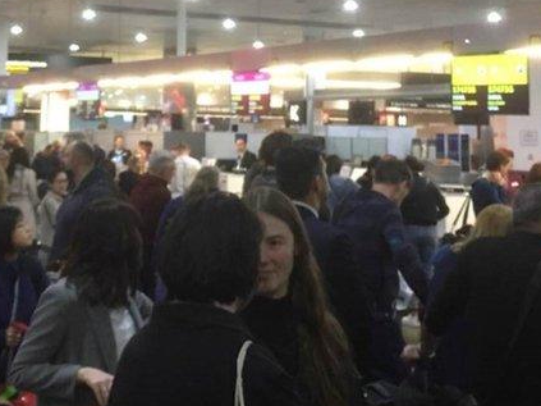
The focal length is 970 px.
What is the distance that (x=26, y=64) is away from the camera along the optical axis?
24.0 meters

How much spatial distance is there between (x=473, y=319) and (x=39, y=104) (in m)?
31.5

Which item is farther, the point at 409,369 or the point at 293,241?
the point at 409,369

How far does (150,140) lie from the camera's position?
17572 mm

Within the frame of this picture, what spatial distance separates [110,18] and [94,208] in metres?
17.6

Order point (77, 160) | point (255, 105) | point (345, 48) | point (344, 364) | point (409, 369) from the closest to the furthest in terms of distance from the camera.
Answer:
point (344, 364), point (409, 369), point (77, 160), point (345, 48), point (255, 105)

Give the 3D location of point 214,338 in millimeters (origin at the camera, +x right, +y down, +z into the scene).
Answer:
(-111, 263, 1902)

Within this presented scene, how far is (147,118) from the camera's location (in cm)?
3361

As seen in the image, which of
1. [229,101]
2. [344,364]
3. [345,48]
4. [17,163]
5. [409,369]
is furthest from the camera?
[229,101]

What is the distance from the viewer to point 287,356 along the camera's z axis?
8.75ft

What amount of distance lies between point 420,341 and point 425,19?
15.1 metres

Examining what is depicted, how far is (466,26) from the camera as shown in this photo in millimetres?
10588

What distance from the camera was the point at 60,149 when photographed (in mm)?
11931

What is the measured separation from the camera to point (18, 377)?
2.85m

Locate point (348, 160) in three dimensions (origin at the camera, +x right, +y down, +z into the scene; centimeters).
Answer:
(118, -65, 1500)

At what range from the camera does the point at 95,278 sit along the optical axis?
288 centimetres

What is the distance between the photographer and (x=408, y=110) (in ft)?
105

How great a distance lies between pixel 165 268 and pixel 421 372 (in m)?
3.12

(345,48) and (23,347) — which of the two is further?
(345,48)

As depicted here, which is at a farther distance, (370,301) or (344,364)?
(370,301)

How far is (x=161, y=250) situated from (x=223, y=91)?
37219 millimetres

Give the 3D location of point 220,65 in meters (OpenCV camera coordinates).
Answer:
(-0.67, -1.83, 12.89)

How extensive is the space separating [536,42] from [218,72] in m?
5.04
